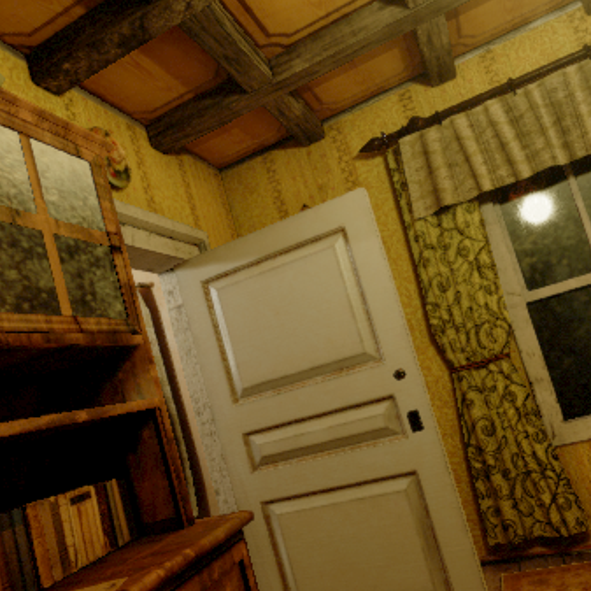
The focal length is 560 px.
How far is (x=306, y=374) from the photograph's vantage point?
2799mm

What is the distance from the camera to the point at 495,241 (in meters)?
3.35

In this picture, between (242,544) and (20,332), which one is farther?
(242,544)

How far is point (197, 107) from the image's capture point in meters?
3.10

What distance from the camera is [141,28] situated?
2299mm

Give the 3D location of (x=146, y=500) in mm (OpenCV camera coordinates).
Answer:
(-461, 636, 1658)

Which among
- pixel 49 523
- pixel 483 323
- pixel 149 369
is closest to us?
pixel 49 523

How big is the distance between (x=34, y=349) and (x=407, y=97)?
294cm

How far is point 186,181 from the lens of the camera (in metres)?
3.48

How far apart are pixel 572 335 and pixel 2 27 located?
3.17m

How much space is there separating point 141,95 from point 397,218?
64.8 inches

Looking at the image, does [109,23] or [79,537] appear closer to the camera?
[79,537]

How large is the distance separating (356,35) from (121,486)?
2307 mm

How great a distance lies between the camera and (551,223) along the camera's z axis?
3358 mm

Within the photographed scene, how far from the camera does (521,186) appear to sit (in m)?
3.43

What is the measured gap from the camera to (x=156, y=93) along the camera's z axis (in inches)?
116

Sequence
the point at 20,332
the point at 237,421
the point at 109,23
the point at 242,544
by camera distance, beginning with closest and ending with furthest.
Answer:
the point at 20,332 < the point at 242,544 < the point at 109,23 < the point at 237,421

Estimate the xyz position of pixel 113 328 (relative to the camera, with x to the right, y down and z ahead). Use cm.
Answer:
(-52, 10, 158)

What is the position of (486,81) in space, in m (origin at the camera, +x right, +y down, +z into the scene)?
(1.10, -1.22, 3.46)

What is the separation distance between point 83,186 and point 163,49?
1244mm

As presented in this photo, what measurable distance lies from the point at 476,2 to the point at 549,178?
103 cm

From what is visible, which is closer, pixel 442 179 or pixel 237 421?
pixel 237 421

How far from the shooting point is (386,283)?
8.82 ft
